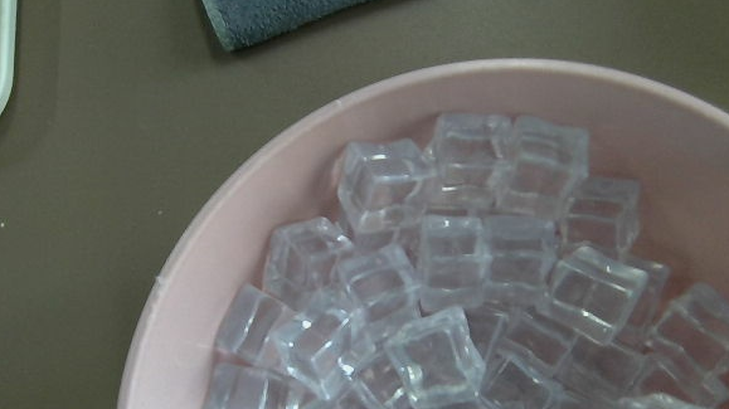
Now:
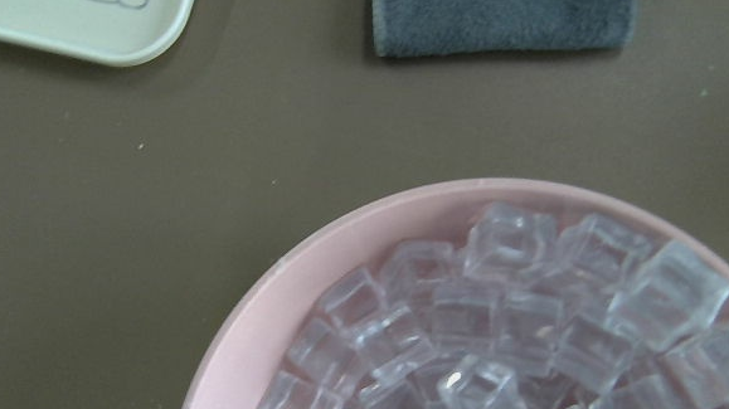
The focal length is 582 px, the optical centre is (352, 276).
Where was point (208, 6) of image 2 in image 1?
[33, 61]
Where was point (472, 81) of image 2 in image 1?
[332, 46]
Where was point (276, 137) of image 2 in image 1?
[147, 167]
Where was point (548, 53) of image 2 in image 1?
out of view
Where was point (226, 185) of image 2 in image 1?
[108, 235]
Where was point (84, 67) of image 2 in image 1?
out of view
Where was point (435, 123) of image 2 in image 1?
[308, 99]
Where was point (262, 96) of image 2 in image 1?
[119, 130]
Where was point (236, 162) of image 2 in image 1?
[111, 208]
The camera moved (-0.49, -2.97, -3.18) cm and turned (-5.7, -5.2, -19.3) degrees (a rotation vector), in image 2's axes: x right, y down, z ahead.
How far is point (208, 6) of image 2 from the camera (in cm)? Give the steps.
In image 1: (33, 61)
Lens distortion: small
Corrected for the turn = (33, 61) rotated by (5.7, 5.2, 19.3) degrees = (182, -84)
Parallax in y = -84 - 6 = -90 px
Pixels from centre = -84 - 276 = -360 px
Depth = (focal length × move down - pixels from centre × move ahead) / parallax = (582 × (-2.97) - (-360) × (-3.18)) / (-90) = (-1728.54 - 1144.8) / (-90) = -2873.34 / (-90) = 31.9 cm
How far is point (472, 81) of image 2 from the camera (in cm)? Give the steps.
In image 1: (332, 46)
Lens distortion: small
Corrected for the turn = (332, 46) rotated by (5.7, 5.2, 19.3) degrees = (476, -9)
Parallax in y = -9 - 81 = -90 px
Pixels from centre = -9 - 276 = -285 px
Depth = (focal length × move down - pixels from centre × move ahead) / parallax = (582 × (-2.97) - (-285) × (-3.18)) / (-90) = (-1728.54 - 906.3) / (-90) = -2634.84 / (-90) = 29.3 cm
